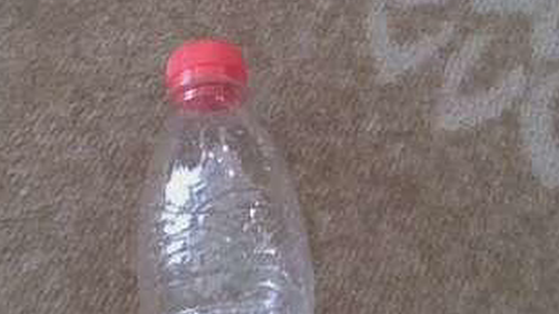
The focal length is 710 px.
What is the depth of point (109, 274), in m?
0.29
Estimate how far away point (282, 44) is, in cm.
32.8
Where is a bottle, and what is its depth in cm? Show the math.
Location: (225, 271)
Endpoints: (137, 246), (304, 232)
Size in pixels = sqrt((304 - 137)^2 + (246 - 232)^2) = 168 px
True size ≈ 6.2 cm
Distance from the camera = focal length * true size / size in pixels = 710 * 6.2 / 168 = 26.2 cm
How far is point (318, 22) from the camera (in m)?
0.33
